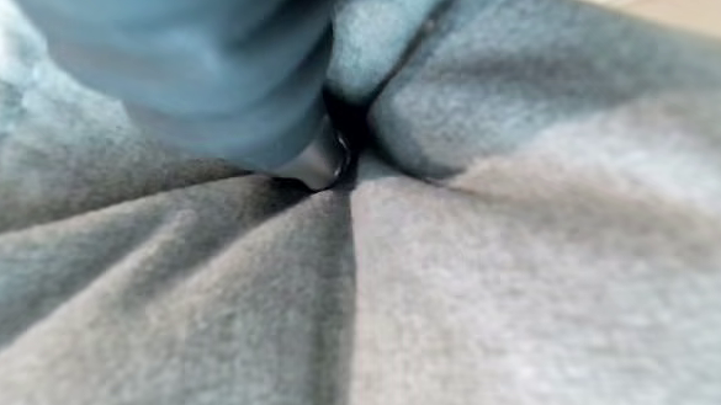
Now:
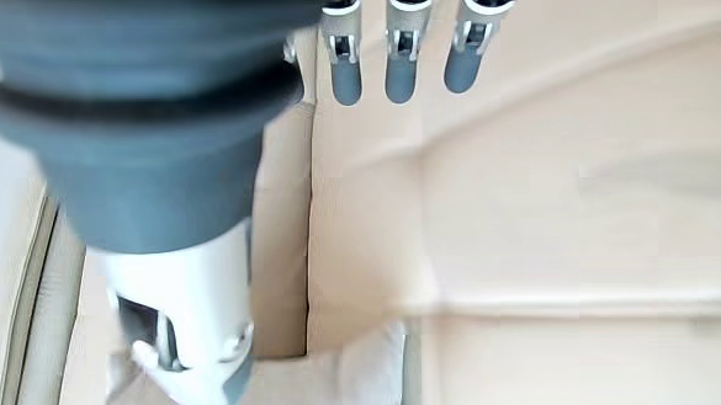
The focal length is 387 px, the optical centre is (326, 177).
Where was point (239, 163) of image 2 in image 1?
on the gripper
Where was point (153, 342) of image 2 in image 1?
moved
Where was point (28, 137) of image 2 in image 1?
moved
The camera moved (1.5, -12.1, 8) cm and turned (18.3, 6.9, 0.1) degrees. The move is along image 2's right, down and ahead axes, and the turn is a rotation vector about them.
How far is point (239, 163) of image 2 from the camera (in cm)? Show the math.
In image 1: it moves with the camera, so can't triangulate
Estimated depth ≈ 6.0 cm
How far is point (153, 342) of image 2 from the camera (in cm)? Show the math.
In image 1: it moved, so can't triangulate
Estimated depth ≈ 6.7 cm
